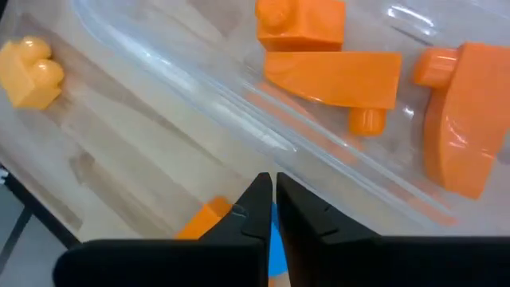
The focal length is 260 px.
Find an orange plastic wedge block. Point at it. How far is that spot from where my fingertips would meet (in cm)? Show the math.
Where the fingertips would meet: pixel (279, 185), depth ≈ 10.9 cm
Orange plastic wedge block: pixel (464, 72), depth ≈ 16.2 cm
Forward = object depth − fingertip depth = 16.2 − 10.9 = 5.3 cm
Right of the fingertips ≈ 12.3 cm
Down from the fingertips ≈ -6.3 cm
Total distance = √(forward² + right² + down²) = √(5.3² + 12.3² + (-6.3)²) = 14.8 cm
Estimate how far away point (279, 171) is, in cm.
23.4
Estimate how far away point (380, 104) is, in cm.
17.7
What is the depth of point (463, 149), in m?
0.164
